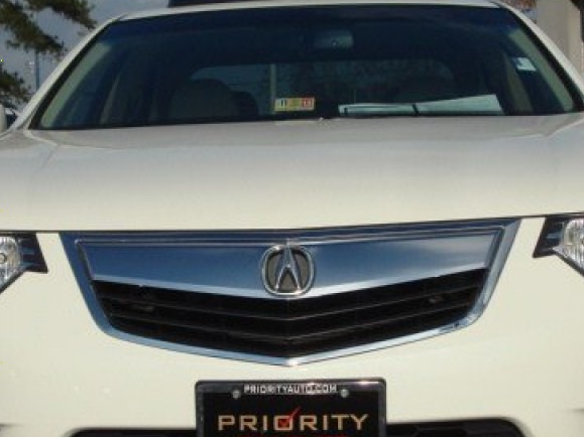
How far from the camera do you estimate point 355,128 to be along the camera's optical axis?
384 cm

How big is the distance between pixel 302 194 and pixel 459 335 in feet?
1.54

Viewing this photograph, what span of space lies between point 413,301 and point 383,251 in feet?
0.41

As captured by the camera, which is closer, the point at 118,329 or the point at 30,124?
the point at 118,329

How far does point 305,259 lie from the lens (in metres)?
3.02

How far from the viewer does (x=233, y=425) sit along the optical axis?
2.97m

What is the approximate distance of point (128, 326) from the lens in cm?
306

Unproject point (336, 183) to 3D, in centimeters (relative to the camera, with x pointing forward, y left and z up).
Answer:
(317, -10, 8)

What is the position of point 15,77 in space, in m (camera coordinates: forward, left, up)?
(39.47, 7.64, 3.92)

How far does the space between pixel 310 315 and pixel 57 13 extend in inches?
1430

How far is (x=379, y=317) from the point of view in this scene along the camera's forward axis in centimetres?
300

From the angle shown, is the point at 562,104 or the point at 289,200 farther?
the point at 562,104

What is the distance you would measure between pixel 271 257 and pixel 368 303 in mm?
228

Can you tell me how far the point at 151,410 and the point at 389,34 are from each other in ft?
6.71

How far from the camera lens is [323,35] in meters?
4.61

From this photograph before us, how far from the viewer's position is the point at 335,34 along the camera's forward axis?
4.62 metres

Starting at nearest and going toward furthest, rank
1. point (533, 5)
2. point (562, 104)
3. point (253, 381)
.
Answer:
point (253, 381) < point (562, 104) < point (533, 5)

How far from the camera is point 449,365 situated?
2943 millimetres

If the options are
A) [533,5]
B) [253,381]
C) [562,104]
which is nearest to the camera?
[253,381]

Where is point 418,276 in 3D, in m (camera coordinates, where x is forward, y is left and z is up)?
(3.00, -0.27, -0.12)

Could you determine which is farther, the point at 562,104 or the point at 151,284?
the point at 562,104

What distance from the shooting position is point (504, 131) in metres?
3.68

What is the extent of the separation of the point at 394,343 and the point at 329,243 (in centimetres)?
26
